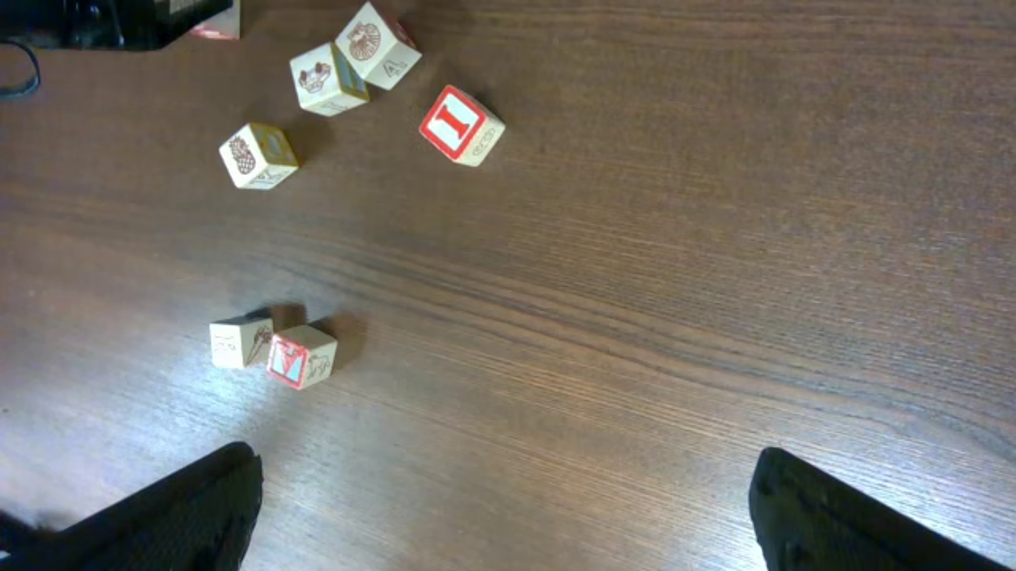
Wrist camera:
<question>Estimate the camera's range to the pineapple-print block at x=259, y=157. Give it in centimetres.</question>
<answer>approximately 32.3 centimetres</answer>
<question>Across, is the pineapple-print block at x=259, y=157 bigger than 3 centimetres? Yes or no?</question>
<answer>yes</answer>
